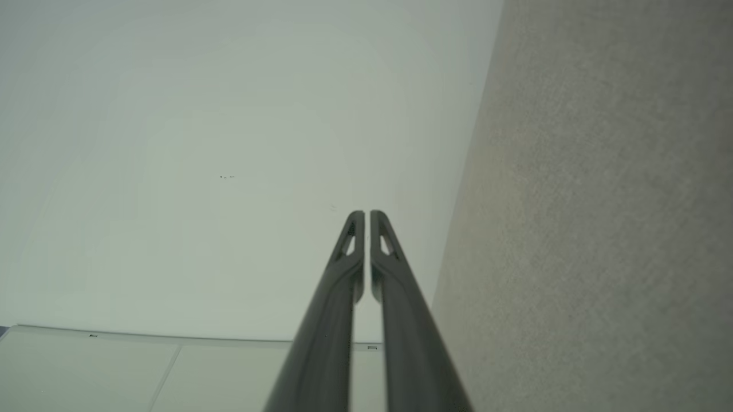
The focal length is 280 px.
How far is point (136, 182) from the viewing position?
56.3 centimetres
